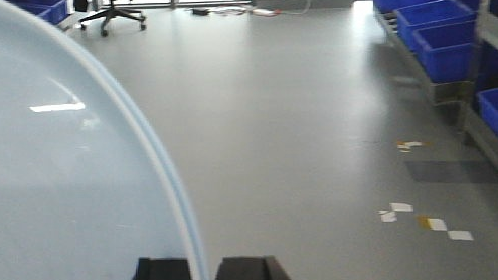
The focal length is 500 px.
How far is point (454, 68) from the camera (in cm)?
224.3
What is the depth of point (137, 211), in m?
0.149
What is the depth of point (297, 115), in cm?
257.2
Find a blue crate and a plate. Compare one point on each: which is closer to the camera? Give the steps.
Blue crate: pixel (442, 12), depth ≈ 287.8 cm
Plate: pixel (30, 184), depth ≈ 15.8 cm
Depths: 15.8 < 287.8
Closer: plate
